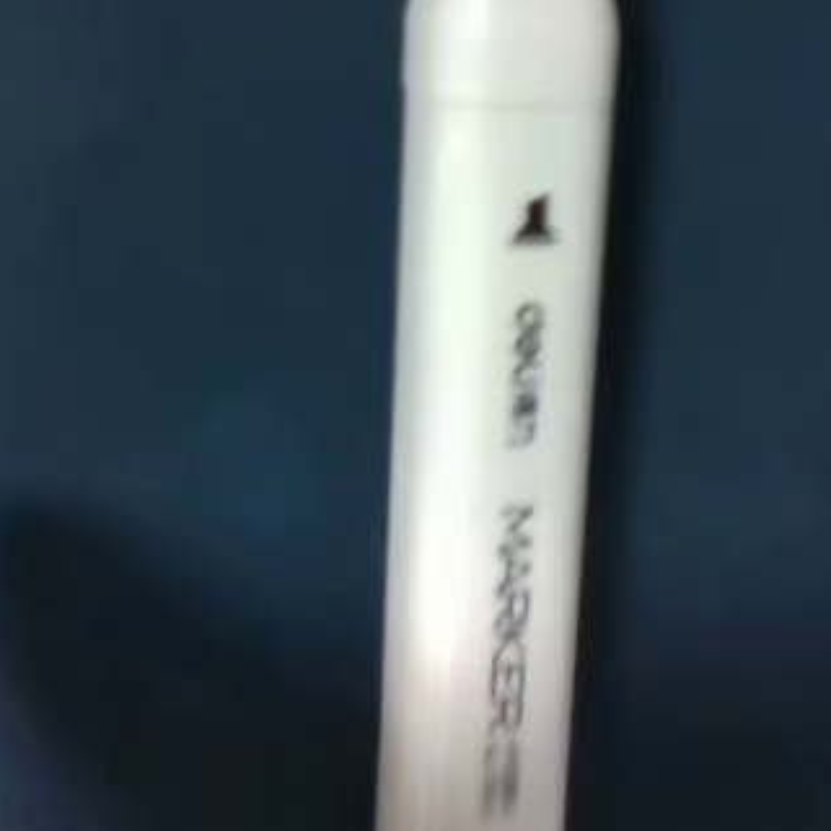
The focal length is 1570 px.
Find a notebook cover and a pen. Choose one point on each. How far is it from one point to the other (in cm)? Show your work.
Notebook cover: pixel (9, 143), depth: about 13.8 cm
Pen: pixel (511, 275), depth: about 12.2 cm
Difference in the image plane: about 4.4 cm
Depth difference = 13.8 - 12.2 = 1.6 cm
Total distance = sqrt(difference in the image plane^2 + depth difference^2) = sqrt(4.4^2 + 1.6^2) = 4.7 cm
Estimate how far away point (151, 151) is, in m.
0.138
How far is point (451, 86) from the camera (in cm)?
11.9
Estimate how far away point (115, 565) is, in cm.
14.9
